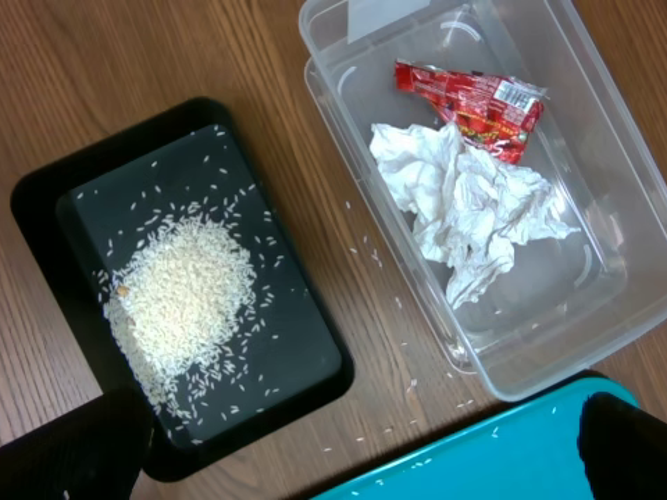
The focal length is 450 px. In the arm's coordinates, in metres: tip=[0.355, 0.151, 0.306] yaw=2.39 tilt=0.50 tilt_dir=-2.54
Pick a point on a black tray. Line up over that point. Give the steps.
Black tray: at (74, 199)
Going straight down, the gripper lands at: (325, 301)
Offset right in the image ≈ -0.218 m
Offset up in the image ≈ 0.088 m
Image right, in the arm's axes = (cos(yaw), sin(yaw)) = (cos(2.39), sin(2.39)) = (-0.731, 0.683)
Image up, in the arm's axes = (-sin(yaw), cos(yaw)) = (-0.683, -0.731)
Move = offset right × image right + offset up × image up = -0.218 × (-0.731, 0.683) + 0.088 × (-0.683, -0.731) = (0.099, -0.213) m
New position = tip + move = (0.355, 0.151) + (0.099, -0.213) = (0.454, -0.062) m
Length of the move = √(0.099² + (-0.213)²) = 0.235 m
Lined up already (within 0.02 m)? 0.235 ≥ 0.02, so no
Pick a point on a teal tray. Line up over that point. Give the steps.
Teal tray: at (509, 459)
Going straight down, the gripper lands at: (325, 301)
Offset right in the image ≈ 0.171 m
Offset up in the image ≈ -0.146 m
Image right, in the arm's axes = (cos(yaw), sin(yaw)) = (cos(2.39), sin(2.39)) = (-0.731, 0.683)
Image up, in the arm's axes = (-sin(yaw), cos(yaw)) = (-0.683, -0.731)
Move = offset right × image right + offset up × image up = 0.171 × (-0.731, 0.683) + (-0.146) × (-0.683, -0.731) = (-0.025, 0.224) m
New position = tip + move = (0.355, 0.151) + (-0.025, 0.224) = (0.330, 0.375) m
Length of the move = √((-0.025)² + 0.224²) = 0.225 m
Lined up already (within 0.02 m)? 0.225 ≥ 0.02, so no
